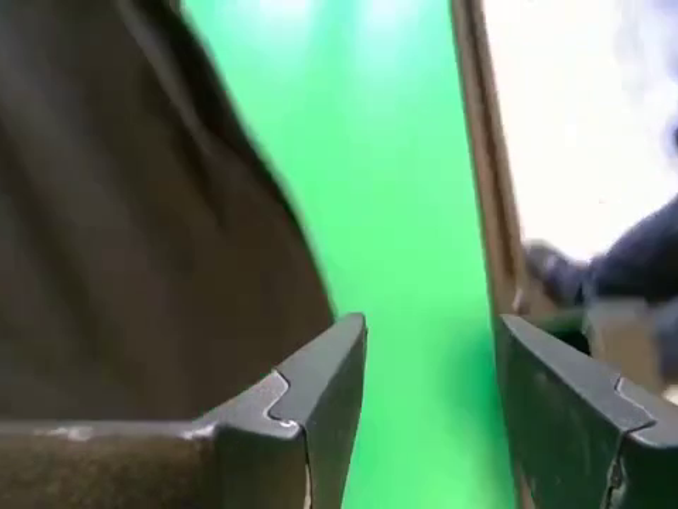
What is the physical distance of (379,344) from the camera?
0.17 metres

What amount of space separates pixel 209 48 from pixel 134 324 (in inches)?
4.50

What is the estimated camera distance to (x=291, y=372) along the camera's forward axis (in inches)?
2.99

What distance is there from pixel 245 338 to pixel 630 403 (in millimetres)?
133

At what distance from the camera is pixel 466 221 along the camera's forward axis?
19.8cm

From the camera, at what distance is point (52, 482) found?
1.49 inches

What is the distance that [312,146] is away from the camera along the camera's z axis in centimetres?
19.2

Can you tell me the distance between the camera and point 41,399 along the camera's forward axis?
14.9 cm

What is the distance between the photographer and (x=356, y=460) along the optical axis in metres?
0.16

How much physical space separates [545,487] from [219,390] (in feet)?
0.38

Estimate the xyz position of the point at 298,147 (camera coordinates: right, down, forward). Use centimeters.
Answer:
(-1.6, -4.4, 19.0)

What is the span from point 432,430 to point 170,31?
0.19 metres

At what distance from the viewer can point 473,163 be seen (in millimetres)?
206

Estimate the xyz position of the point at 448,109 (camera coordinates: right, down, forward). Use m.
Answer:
(0.052, -0.068, 0.212)

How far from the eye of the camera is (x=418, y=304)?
0.18m

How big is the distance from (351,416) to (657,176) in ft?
4.98

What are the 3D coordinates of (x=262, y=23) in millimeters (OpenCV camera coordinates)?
(-33, -100, 202)

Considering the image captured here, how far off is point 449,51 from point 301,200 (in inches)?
4.41
